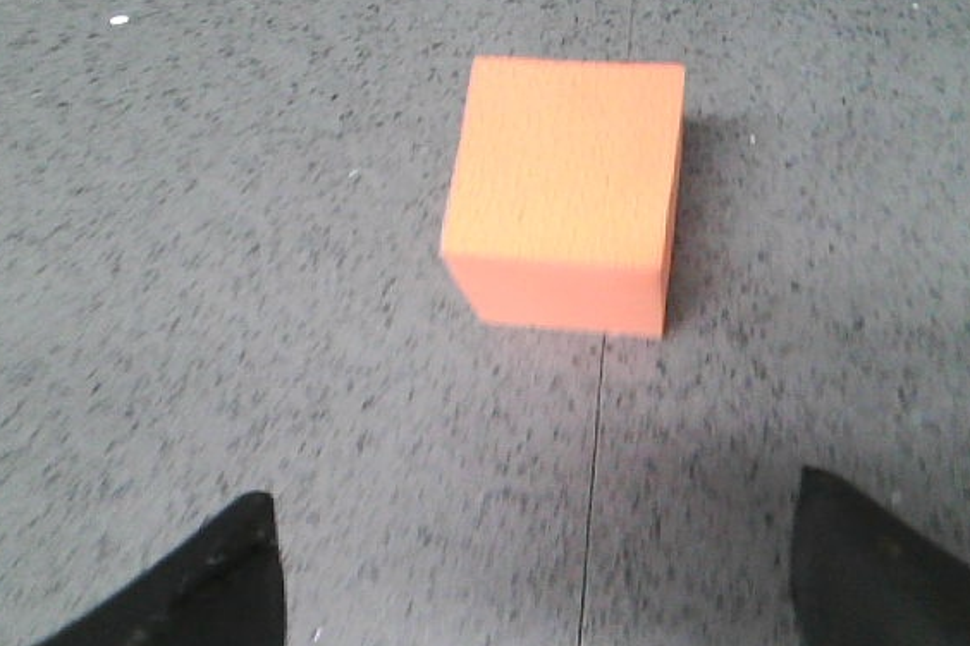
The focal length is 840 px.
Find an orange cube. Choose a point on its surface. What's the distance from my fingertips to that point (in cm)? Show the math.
Where the fingertips would meet: at (542, 545), depth ≈ 11.7 cm
Orange cube: at (568, 193), depth ≈ 22.7 cm
Forward = object depth − fingertip depth = 22.7 − 11.7 = 11.0 cm
Right of the fingertips ≈ 1.0 cm
Down from the fingertips ≈ -6.4 cm
Straight-line distance = √(forward² + right² + down²) = √(11.0² + 1.0² + (-6.4)²) = 12.8 cm
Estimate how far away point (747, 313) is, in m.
0.273
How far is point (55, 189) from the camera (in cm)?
32.6
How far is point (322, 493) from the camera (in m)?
0.274
